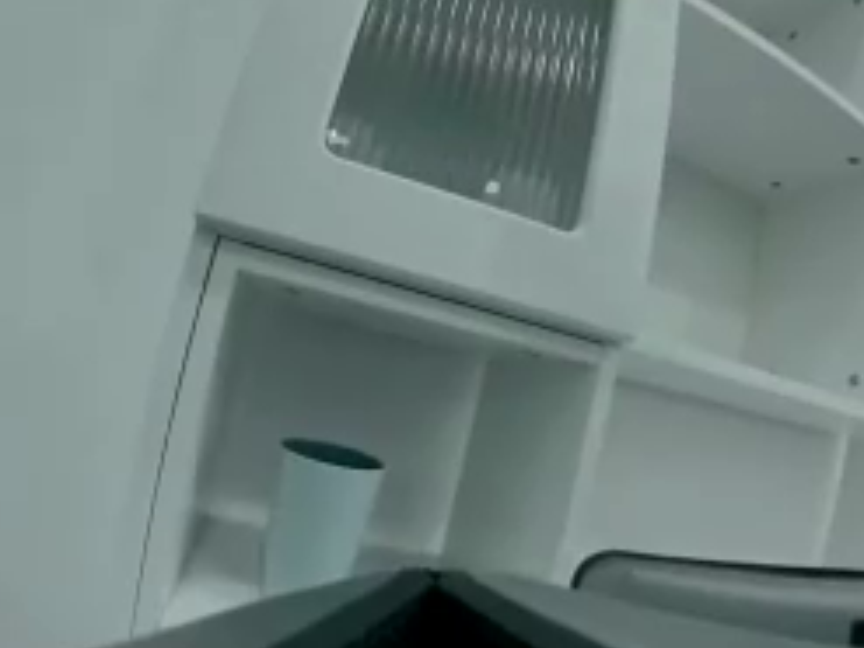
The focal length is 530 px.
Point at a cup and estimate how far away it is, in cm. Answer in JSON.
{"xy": [323, 502], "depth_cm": 32.6}
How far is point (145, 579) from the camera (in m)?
0.273
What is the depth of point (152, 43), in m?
0.457
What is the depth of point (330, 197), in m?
0.298
